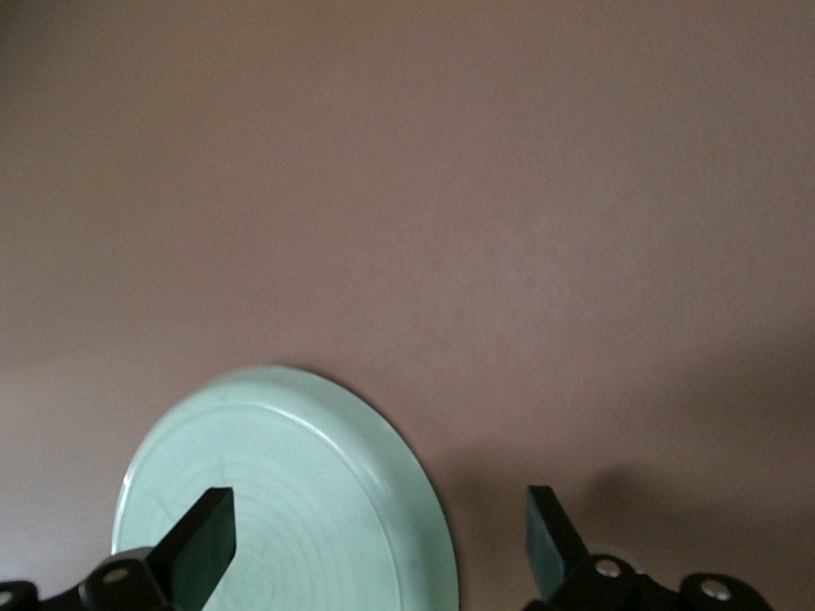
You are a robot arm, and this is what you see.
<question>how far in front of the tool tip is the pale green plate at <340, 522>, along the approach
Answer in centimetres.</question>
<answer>Approx. 3.1 cm</answer>
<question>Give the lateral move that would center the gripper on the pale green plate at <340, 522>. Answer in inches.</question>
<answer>Left by 0.7 in</answer>
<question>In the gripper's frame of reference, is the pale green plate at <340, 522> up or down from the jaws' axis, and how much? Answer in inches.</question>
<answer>Down by 1.0 in</answer>
